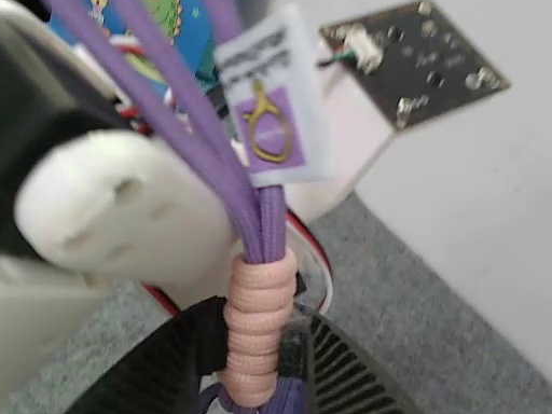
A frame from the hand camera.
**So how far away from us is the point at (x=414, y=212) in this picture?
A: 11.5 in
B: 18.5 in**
B: 18.5 in

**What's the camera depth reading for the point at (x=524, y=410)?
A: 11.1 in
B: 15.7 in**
B: 15.7 in

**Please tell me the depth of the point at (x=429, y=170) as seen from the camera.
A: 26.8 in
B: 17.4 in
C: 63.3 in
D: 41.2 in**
B: 17.4 in

